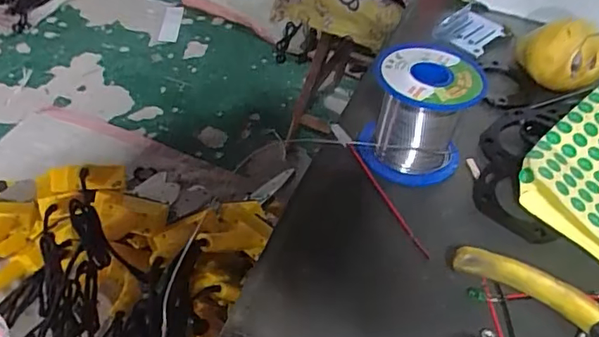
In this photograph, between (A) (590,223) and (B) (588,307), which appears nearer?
(B) (588,307)

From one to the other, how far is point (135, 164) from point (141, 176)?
4.3 cm

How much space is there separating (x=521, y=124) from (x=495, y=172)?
6.2 cm

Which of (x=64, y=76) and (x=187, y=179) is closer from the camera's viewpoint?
(x=187, y=179)

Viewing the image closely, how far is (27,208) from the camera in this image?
3.382ft

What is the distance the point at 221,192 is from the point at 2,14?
1.196 meters

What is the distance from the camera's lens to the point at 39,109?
1527 mm

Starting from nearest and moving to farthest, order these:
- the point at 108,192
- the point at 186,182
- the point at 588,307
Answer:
the point at 588,307 < the point at 108,192 < the point at 186,182

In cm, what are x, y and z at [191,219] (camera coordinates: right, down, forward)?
(-17.9, 8.4, 86.5)

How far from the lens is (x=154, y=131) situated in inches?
58.68

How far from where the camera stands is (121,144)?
143.8 centimetres

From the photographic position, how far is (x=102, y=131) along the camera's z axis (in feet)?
4.817

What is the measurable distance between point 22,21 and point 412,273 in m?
1.965

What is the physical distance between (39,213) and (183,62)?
2.901ft

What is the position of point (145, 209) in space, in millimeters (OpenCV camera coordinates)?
(-261, 69, 879)

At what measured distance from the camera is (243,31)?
1.940m

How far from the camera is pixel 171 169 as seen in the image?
4.283 ft

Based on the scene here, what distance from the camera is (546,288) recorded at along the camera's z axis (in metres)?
0.269

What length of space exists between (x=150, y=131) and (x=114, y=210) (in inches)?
26.57

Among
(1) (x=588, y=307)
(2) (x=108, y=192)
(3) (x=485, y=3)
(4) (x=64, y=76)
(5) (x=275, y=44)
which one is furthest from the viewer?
(5) (x=275, y=44)

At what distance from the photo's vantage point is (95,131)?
1.460m

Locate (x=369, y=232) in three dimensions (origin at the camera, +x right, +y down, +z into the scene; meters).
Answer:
(0.041, 0.037, 0.306)
